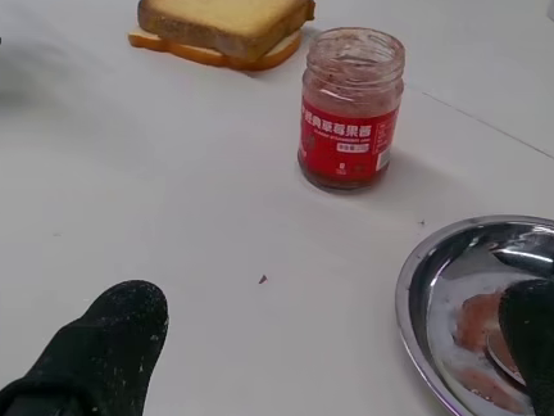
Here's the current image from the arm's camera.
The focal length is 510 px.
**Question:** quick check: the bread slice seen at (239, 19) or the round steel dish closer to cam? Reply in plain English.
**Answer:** Looks like the round steel dish.

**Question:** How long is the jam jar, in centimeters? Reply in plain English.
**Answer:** About 9.3 cm, I think.

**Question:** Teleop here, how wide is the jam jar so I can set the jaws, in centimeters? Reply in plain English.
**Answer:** 5.4 cm wide.

